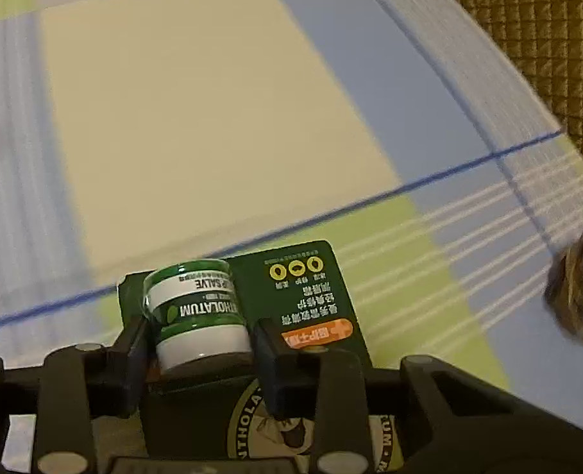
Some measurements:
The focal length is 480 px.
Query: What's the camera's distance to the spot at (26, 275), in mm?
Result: Approx. 160 mm
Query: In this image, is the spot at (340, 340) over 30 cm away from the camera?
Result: Nope
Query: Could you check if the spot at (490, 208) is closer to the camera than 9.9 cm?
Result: Nope
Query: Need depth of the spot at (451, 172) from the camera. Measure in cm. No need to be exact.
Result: Approx. 24 cm
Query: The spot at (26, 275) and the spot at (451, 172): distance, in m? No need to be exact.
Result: Approx. 0.21 m
